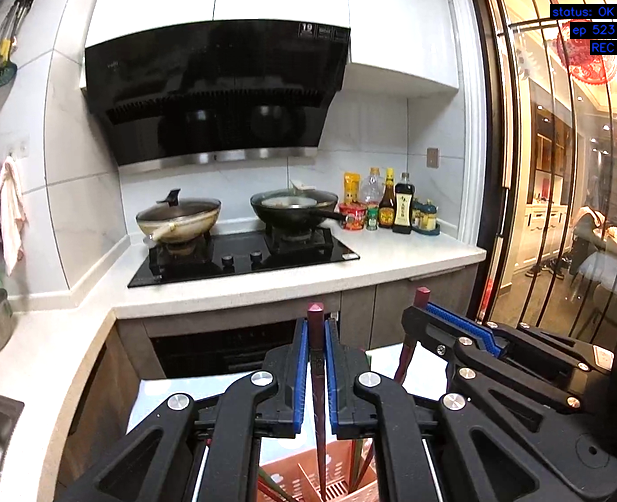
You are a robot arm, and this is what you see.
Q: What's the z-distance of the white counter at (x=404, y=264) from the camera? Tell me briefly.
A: Somewhere near 0.846 m.
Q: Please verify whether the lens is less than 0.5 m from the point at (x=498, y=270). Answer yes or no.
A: no
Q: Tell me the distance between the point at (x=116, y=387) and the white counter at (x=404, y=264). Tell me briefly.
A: Roughly 0.937 m in a straight line.
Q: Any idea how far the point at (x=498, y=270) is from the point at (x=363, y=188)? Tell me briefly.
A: Around 0.746 m, point to point.
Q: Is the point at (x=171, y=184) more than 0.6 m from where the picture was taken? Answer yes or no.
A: yes
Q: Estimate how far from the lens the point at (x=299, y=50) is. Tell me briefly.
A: 0.704 m from the camera.
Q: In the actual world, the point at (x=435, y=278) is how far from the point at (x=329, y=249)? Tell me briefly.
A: Roughly 0.398 m.
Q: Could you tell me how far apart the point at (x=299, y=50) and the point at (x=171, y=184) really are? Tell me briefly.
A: Around 0.754 m.
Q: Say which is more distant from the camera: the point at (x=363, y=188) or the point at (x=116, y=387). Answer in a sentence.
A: The point at (x=363, y=188) is the farther one.
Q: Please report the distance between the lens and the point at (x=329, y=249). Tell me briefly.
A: About 0.957 m from the camera.
